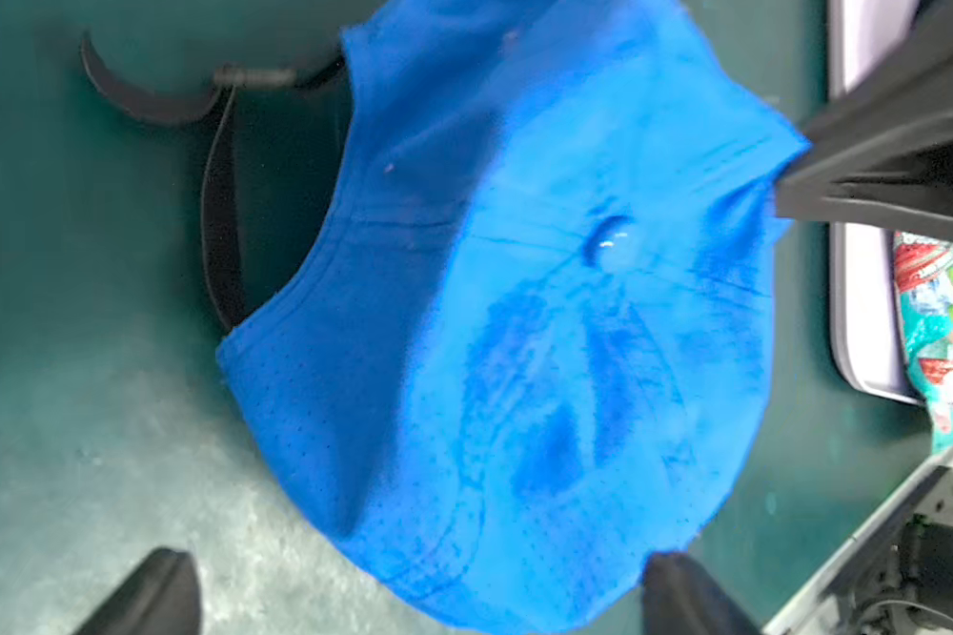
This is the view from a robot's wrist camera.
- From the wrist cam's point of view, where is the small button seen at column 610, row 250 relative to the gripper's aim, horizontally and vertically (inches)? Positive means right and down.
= 1.6, -0.8
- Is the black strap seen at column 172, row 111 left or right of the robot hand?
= left
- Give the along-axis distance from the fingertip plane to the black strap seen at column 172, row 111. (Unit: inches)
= 5.2
